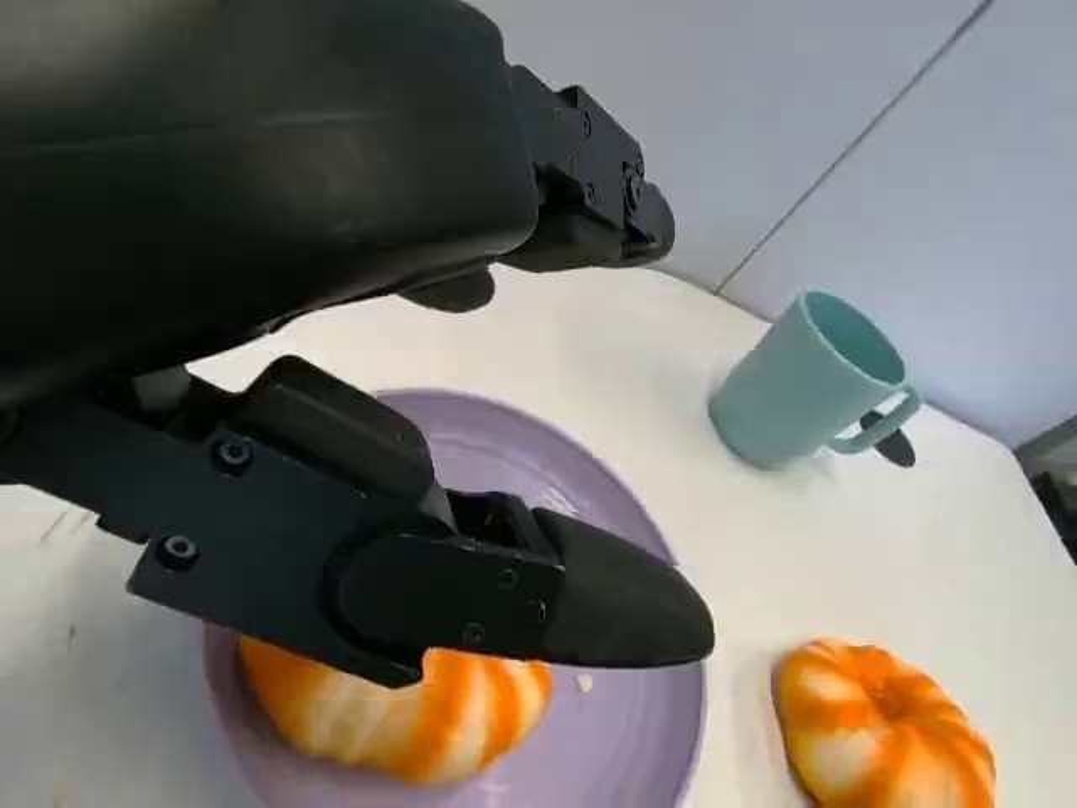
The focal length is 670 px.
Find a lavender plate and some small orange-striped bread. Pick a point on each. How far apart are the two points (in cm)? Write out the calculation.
Lavender plate: at (615, 744), depth: about 26.2 cm
Small orange-striped bread: at (877, 739), depth: about 28.5 cm
Difference in the image plane: about 11.7 cm
Depth difference = 28.5 - 26.2 = 2.3 cm
Total distance = sqrt(difference in the image plane^2 + depth difference^2) = sqrt(11.7^2 + 2.3^2) = 11.9 cm
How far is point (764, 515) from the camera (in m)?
0.406
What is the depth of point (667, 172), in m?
0.466
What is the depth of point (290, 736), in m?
0.201
